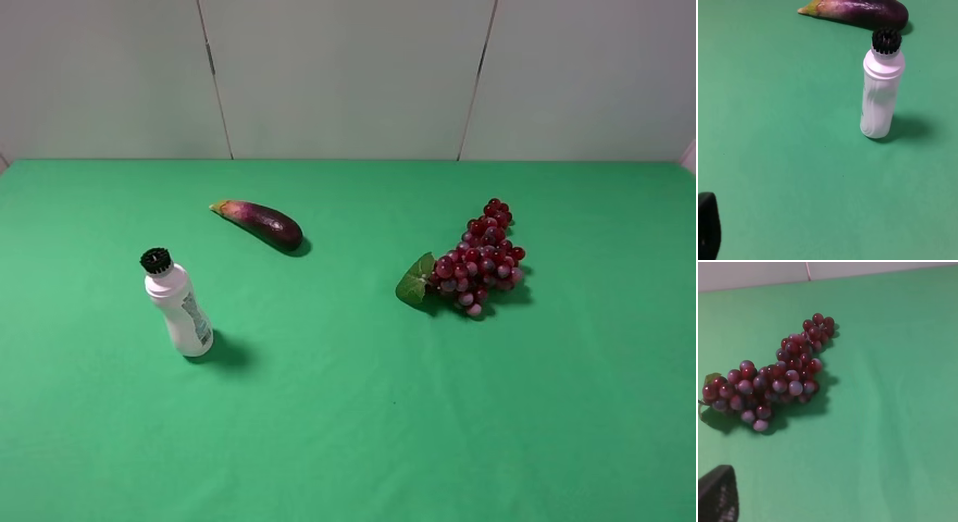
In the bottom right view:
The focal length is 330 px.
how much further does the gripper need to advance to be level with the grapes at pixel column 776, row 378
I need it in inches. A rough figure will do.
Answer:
11 in.
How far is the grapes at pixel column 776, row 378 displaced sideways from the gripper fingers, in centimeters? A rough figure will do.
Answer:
Left 9 cm.
